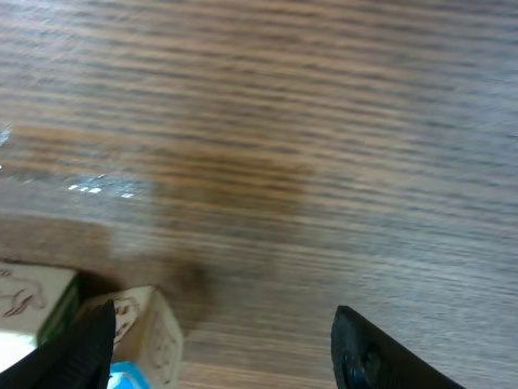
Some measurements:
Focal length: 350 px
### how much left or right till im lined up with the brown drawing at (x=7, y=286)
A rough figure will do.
Left: 0.07 meters

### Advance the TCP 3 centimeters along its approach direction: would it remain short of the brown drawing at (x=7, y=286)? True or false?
False

